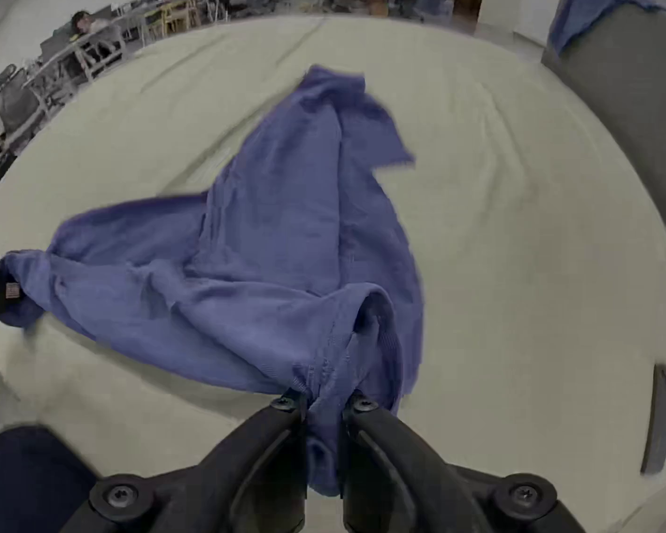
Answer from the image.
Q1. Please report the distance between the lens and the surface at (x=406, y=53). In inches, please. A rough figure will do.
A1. 20 inches

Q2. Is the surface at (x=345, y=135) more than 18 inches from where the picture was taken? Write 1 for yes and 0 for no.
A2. 0

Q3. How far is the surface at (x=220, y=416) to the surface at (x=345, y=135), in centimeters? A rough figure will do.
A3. 26 centimeters

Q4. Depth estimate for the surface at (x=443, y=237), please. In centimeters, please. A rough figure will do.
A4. 24 centimeters

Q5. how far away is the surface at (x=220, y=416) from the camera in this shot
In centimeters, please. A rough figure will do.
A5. 17 centimeters

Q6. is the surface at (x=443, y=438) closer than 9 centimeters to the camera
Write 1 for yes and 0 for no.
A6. 0

